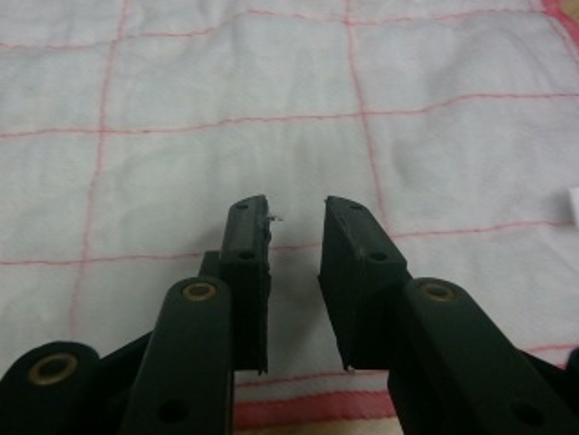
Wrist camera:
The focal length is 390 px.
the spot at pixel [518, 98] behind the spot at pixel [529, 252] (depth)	2.6 cm.
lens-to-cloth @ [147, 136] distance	15.4 cm.
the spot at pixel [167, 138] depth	15.5 cm.
